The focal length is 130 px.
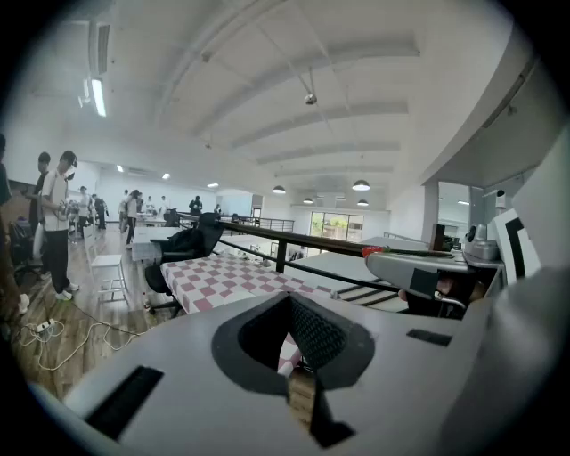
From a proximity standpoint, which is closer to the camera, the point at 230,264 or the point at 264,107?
the point at 230,264

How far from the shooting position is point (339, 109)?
238.4 centimetres

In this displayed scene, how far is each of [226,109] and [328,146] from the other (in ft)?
10.34

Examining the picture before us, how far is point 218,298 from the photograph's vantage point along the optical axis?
533mm

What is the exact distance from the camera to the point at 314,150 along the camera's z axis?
417.5 cm

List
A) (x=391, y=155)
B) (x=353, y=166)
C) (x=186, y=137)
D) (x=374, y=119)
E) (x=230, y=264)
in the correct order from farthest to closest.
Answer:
(x=353, y=166) > (x=391, y=155) > (x=186, y=137) > (x=374, y=119) > (x=230, y=264)

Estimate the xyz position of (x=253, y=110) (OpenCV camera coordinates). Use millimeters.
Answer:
(-785, -2749, 2541)

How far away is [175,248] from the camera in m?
1.11

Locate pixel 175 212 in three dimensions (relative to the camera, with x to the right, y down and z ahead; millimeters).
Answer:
(-2454, -325, 2453)

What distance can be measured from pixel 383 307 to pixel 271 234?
2.01 metres

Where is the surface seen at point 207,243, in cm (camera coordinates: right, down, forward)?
(-81.8, 17.0, 126.0)

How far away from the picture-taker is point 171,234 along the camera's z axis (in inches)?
55.74

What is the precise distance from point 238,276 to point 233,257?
364 millimetres

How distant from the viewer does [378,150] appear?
3.38 metres

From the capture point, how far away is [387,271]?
107mm

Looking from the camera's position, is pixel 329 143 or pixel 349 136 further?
pixel 329 143

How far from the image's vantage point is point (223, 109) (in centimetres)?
230.9

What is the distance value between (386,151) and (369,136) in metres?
0.87

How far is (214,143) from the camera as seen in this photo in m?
3.66

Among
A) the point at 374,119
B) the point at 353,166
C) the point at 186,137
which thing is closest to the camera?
the point at 374,119

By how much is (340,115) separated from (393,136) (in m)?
1.72

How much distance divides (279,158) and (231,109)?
2564 mm

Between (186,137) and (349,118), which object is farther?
(186,137)
